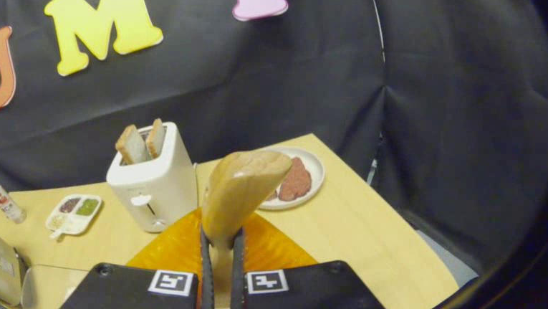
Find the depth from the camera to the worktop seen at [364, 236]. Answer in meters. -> about 0.354 m
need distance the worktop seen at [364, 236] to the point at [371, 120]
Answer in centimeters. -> about 65.3 cm
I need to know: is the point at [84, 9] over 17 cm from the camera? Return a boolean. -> true
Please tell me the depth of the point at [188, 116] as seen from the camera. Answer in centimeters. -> about 62.6 cm
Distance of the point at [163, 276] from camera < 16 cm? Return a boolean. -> true
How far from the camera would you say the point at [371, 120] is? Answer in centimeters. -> about 87.9 cm
